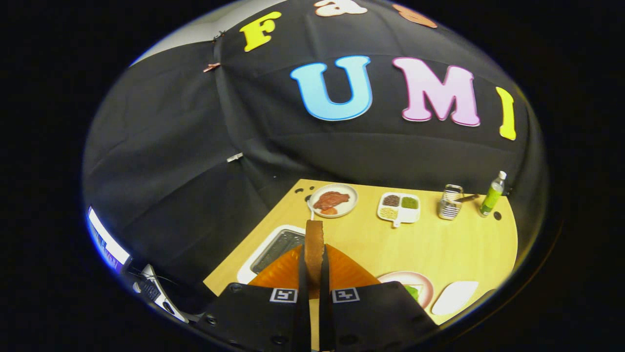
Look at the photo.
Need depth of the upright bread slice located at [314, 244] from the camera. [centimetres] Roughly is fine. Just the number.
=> 13
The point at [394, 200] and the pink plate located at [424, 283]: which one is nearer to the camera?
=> pink plate located at [424, 283]
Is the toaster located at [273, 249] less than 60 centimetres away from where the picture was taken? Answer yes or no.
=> Yes.
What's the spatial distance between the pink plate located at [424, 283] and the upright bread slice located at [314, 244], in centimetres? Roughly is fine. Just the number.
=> 39
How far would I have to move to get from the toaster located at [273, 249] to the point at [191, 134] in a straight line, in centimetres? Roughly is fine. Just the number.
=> 84
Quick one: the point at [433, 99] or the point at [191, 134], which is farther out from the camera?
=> point at [191, 134]
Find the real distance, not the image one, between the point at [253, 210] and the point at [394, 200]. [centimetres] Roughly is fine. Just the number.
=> 89
